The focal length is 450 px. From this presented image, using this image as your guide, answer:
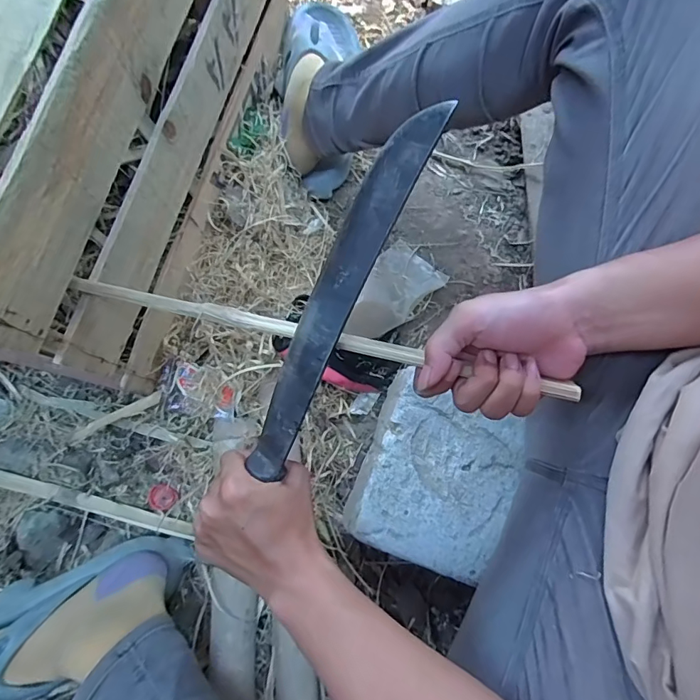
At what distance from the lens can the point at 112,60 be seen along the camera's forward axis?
342 mm

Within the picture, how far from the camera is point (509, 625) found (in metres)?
0.328

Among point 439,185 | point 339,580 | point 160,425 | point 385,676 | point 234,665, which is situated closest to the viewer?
point 385,676

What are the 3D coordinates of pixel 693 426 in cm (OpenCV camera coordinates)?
(21.7, 4.8, 28.3)

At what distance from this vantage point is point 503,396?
0.305m

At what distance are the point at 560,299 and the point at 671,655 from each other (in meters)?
0.227

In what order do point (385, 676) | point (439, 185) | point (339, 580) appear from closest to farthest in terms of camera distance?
point (385, 676) → point (339, 580) → point (439, 185)

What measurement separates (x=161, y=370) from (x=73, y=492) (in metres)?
0.186

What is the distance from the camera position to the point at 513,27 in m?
0.389

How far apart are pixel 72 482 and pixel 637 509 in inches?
23.74

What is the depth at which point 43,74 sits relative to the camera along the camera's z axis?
0.705 m

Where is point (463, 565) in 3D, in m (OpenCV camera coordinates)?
(0.116, 0.220, 0.458)

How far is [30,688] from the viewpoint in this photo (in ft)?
1.499

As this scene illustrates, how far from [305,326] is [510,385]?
0.487ft

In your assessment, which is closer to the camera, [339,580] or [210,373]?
[339,580]

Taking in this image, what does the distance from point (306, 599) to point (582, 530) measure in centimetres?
20.3

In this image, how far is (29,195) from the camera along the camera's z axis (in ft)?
0.985

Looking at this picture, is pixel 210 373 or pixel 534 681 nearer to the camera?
pixel 534 681

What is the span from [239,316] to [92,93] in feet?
0.628

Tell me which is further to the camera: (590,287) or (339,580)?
(339,580)

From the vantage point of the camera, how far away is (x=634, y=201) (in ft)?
1.061

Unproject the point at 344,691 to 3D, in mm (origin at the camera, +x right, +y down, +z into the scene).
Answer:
(-3, 216, 285)

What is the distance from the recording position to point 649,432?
0.994ft
